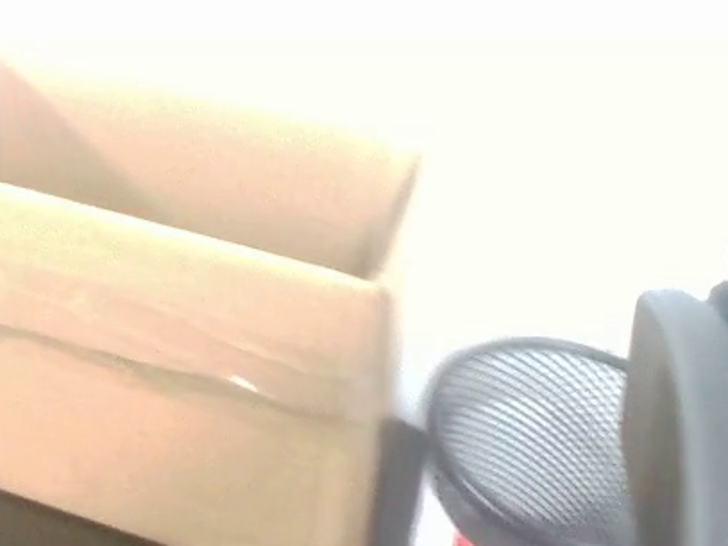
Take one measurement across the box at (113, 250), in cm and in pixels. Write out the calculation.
True size ≈ 16.8 cm
Edge pixels: (30, 497), (167, 94)
Size in the image = √((167 − 30)² + (497 − 94)²) = 426 px
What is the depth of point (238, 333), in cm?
34.5
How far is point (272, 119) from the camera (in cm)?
43.9
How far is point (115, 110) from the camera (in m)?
0.460
